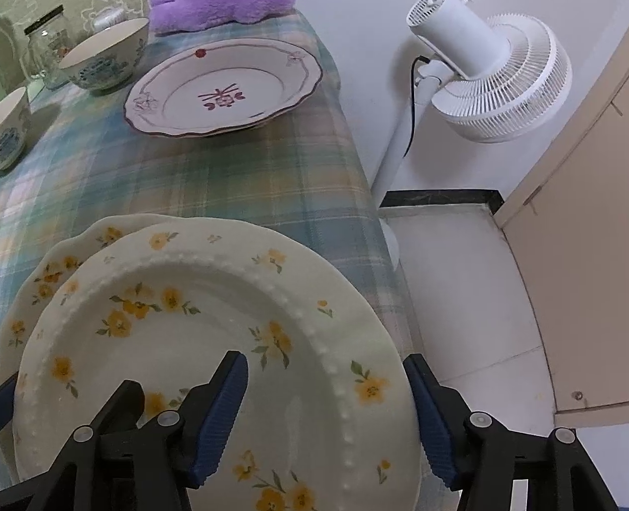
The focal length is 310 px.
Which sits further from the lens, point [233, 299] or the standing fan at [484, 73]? standing fan at [484, 73]
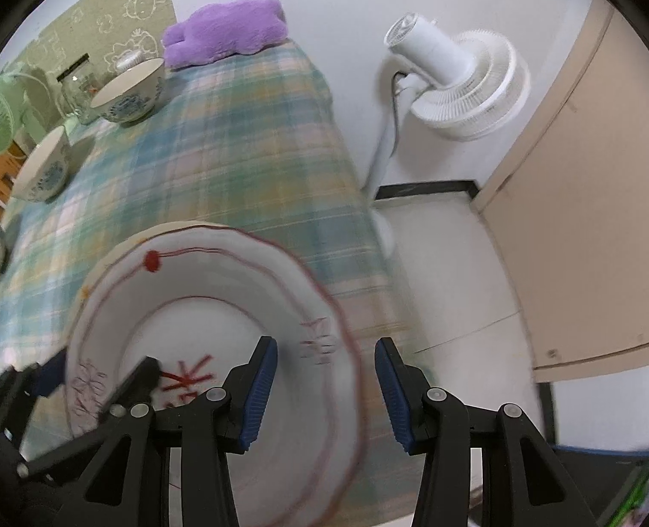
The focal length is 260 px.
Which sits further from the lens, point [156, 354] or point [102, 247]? point [102, 247]
